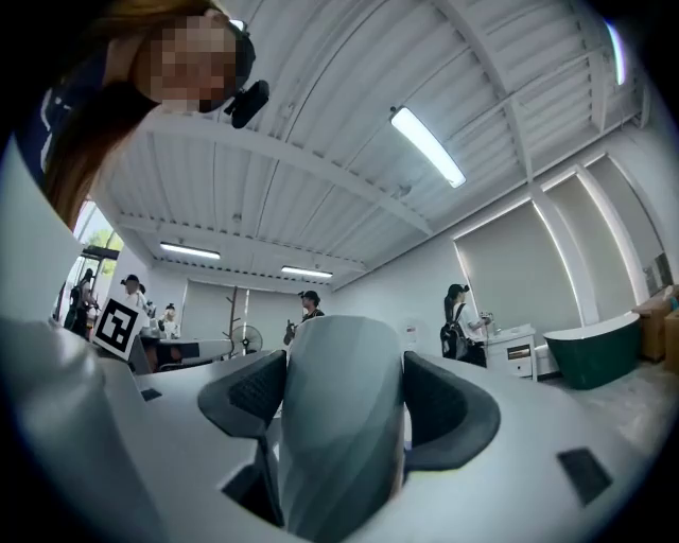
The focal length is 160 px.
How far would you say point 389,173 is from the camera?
6.313ft

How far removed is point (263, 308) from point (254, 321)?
521 mm

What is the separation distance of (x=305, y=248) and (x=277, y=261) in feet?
3.345

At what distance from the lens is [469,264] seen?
2.487m

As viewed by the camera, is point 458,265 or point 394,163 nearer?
point 394,163

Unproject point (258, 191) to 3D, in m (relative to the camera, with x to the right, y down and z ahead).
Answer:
(-1.206, -1.161, 2.046)

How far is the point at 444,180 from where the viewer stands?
198.4 centimetres

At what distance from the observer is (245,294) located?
4.582 metres

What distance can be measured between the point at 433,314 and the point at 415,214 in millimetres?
1972

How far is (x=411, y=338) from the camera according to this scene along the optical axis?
3.139m

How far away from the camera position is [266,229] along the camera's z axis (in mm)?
2855

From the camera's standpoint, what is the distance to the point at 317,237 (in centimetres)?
322.6

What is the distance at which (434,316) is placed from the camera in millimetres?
2886

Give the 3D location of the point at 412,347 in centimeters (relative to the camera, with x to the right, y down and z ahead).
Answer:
(152.5, 164.3, 309.7)

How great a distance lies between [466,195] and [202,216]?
4697 mm

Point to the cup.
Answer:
(343, 424)

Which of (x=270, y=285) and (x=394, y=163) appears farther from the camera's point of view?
(x=270, y=285)

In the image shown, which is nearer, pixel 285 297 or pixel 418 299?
pixel 418 299
